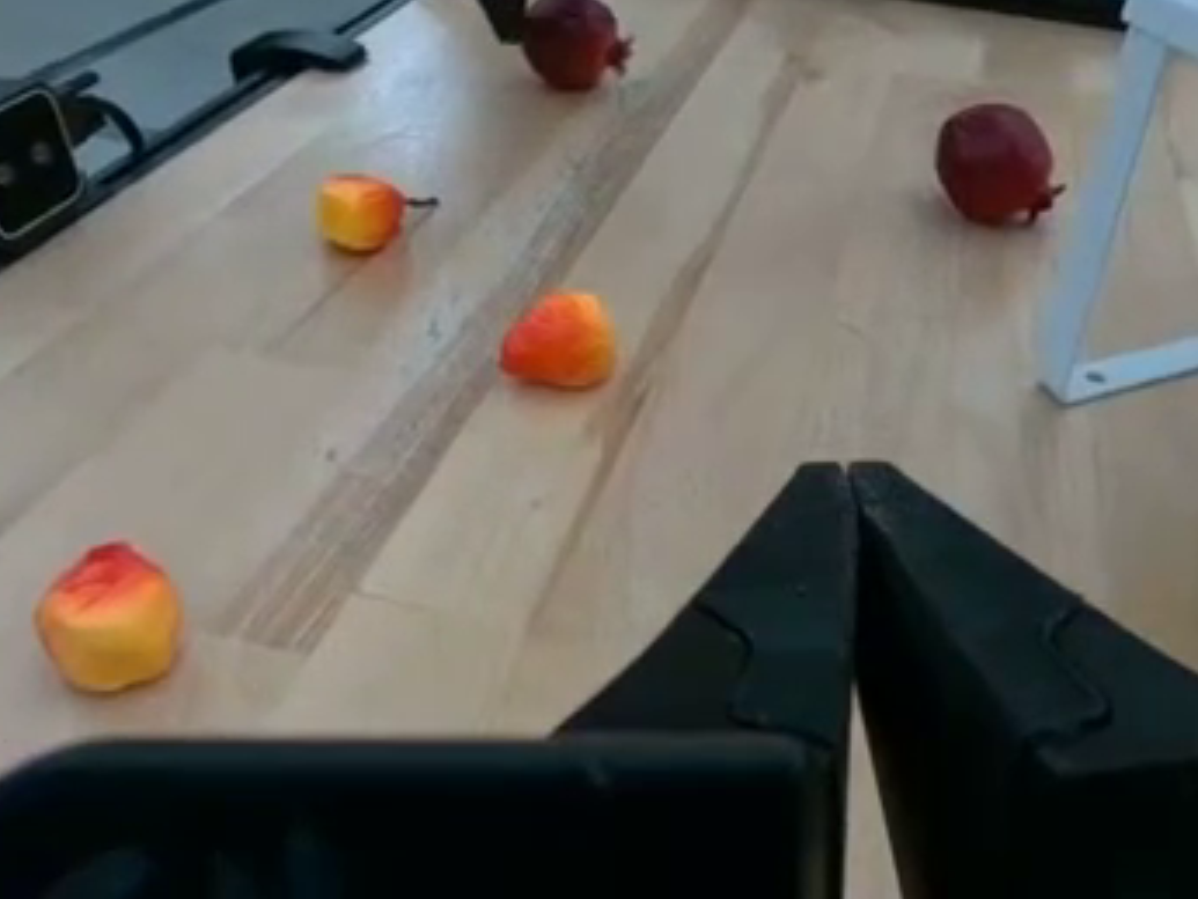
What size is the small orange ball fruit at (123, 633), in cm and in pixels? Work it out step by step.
Real size ≈ 3.1 cm
Edge pixels: (62, 572), (163, 673)
Size in pixels = sqrt((163 - 62)^2 + (673 - 572)^2) = 143 px
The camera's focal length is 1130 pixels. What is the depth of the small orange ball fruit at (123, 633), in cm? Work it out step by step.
Depth = focal length * real size / size in pixels = 1130 * 3.1 / 143 = 24.5 cm
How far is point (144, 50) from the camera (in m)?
2.647
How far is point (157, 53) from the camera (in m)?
2.653
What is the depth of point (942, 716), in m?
0.071
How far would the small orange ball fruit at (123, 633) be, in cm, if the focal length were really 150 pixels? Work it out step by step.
Depth = focal length * real size / size in pixels = 150 * 3.1 / 143 = 3.3 cm
